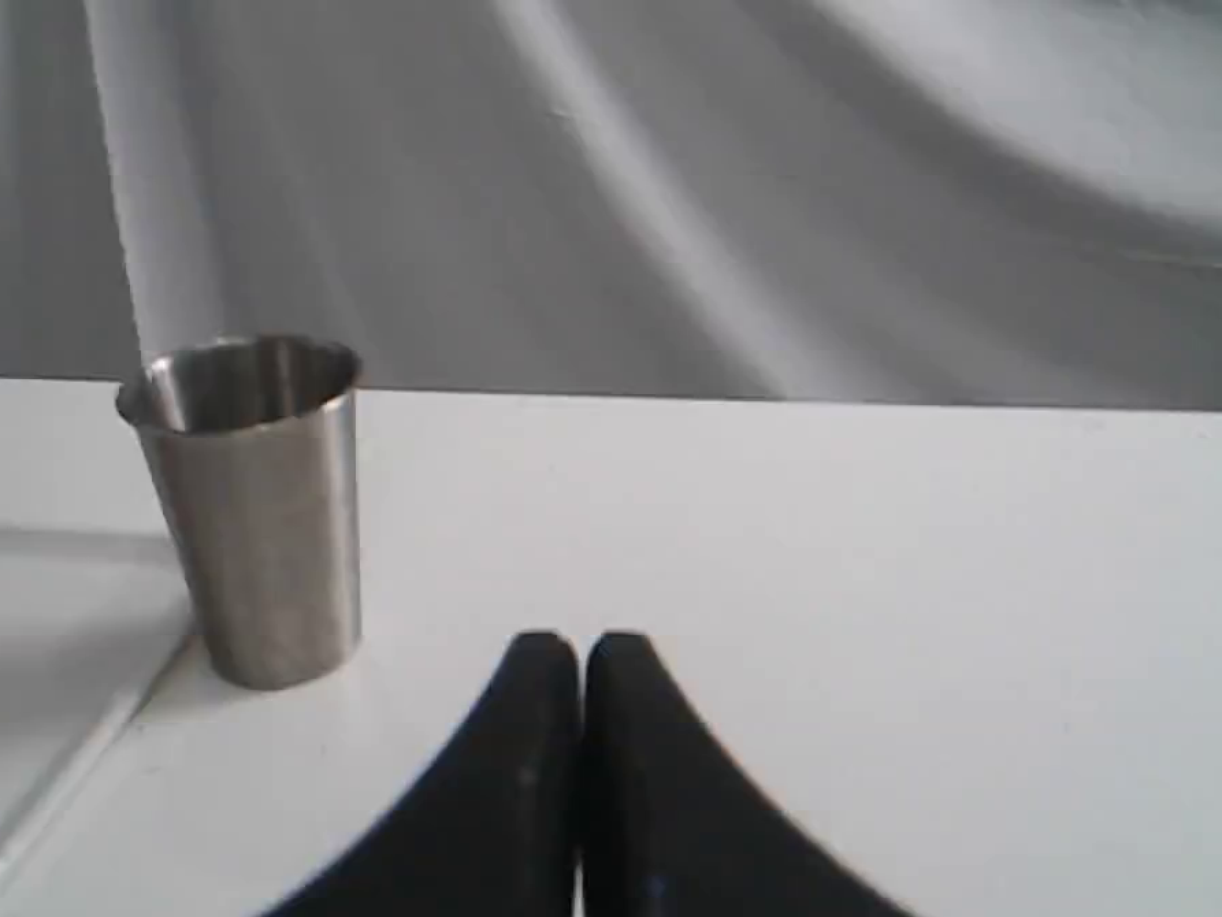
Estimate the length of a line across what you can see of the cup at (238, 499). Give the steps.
Actual size ≈ 13.8 cm
Endpoints: (238, 338), (238, 685)
Apparent size = 685 - 338 = 347 px
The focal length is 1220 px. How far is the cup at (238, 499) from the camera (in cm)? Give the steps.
Distance from the camera = focal length * actual size / apparent size = 1220 * 13.8 / 347 = 48.5 cm
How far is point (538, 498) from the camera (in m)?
0.613
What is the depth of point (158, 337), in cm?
133.7
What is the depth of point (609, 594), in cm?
53.7
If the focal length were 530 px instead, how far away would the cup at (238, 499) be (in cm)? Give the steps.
Distance from the camera = focal length * actual size / apparent size = 530 * 13.8 / 347 = 21.1 cm
